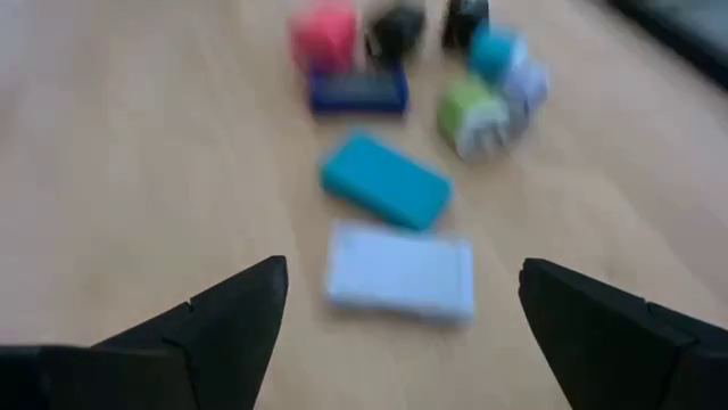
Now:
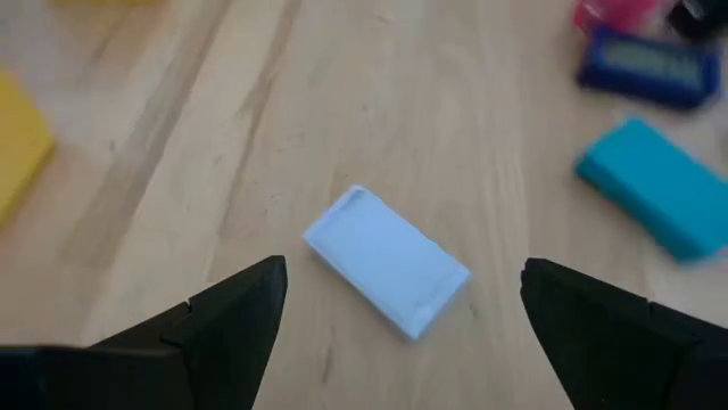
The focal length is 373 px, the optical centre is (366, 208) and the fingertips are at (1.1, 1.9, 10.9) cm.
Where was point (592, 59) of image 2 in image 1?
[316, 98]
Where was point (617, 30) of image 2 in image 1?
[327, 70]
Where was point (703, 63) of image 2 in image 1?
[397, 81]
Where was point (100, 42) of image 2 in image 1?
out of view
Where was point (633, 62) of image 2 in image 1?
[346, 92]
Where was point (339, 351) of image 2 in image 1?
out of view
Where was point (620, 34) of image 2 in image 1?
[333, 73]
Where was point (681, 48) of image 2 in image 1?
[379, 75]
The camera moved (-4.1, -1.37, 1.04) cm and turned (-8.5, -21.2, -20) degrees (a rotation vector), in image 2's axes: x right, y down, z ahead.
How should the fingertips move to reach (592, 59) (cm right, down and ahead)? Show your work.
In image 1: (316, 98)
Lens distortion: small
Corrected for the turn = (316, 98) rotated by (8.5, 21.2, 20) degrees = (511, 43)
Parallax in x = 511 - 592 = -81 px
Pixels from centre = 511 - 366 = 145 px
Depth = (focal length · move right - pixels from centre · move ahead) / parallax = (373 · (-4.1) - 145 · 1.04) / (-81) = (-1529.3 - 150.8) / (-81) = -1680.1 / (-81) = 20.7 cm
Right of the camera ≈ 12.7 cm
Down from the camera ≈ -8.3 cm
Offset = (right, down, depth) - fingertips = (12.7, -8.3, 20.7) - (1.1, 1.9, 10.9) = (11.6, -10.2, 9.8) cm
Between the fingers? no
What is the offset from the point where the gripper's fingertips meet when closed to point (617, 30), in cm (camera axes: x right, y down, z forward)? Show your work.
In image 1: (327, 70)
Lens distortion: small
Corrected for the turn = (327, 70) rotated by (8.5, 21.2, 20) degrees = (535, 13)
Parallax in x = 535 - 617 = -82 px
Pixels from centre = 535 - 366 = 169 px
Depth = (focal length · move right - pixels from centre · move ahead) / parallax = (373 · (-4.1) - 169 · 1.04) / (-82) = (-1529.3 - 175.76) / (-82) = -1705.06 / (-82) = 20.8 cm
Right of the camera ≈ 14.1 cm
Down from the camera ≈ -10.1 cm
Offset = (right, down, depth) - fingertips = (14.1, -10.1, 20.8) - (1.1, 1.9, 10.9) = (13.0, -12.0, 9.9) cm
Between the fingers? no
